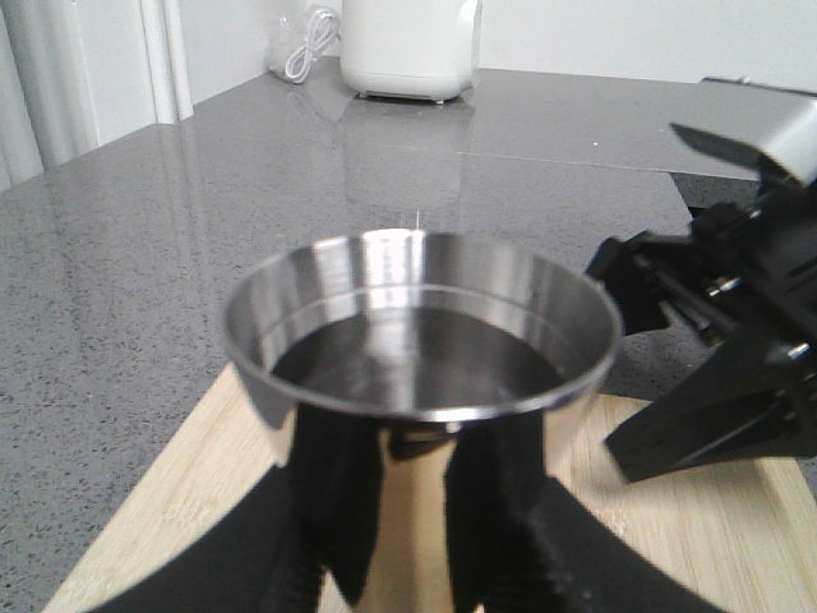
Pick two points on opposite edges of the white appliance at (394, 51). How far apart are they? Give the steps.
Real size ≈ 20.3 cm
Opposite edges: (341, 51), (478, 51)
Size in the image = 478 − 341 = 137 px
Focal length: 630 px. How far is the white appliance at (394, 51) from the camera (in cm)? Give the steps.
Distance from the camera = focal length × real size ÷ size in the image = 630 × 20.3 ÷ 137 = 93.4 cm
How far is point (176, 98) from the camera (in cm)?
80.4
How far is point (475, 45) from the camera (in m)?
0.952
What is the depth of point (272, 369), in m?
0.085
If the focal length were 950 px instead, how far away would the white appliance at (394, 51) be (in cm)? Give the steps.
Distance from the camera = focal length × real size ÷ size in the image = 950 × 20.3 ÷ 137 = 140.8 cm
